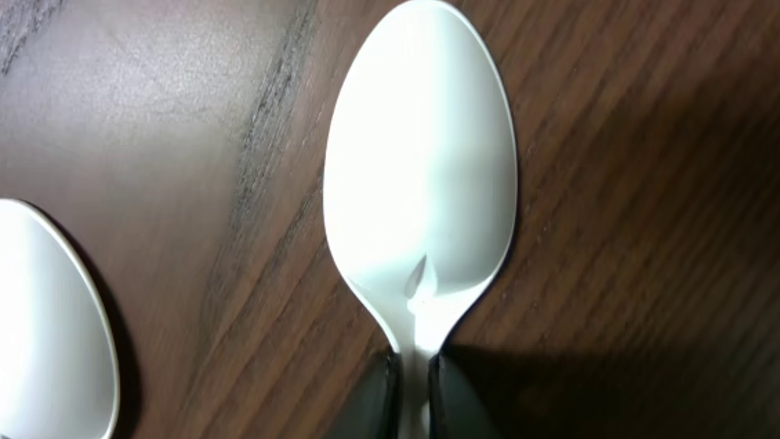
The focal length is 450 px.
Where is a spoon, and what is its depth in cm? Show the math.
Pixel: (421, 162)
Endpoints: (326, 231), (512, 231)
Size in pixels = 512 - 326 = 186 px
Actual size ≈ 3.8 cm
Distance = focal length × actual size / size in pixels = 450 × 3.8 / 186 = 9.2 cm
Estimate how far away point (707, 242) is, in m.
0.092
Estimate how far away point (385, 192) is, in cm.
8.9
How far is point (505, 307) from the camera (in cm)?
9.5
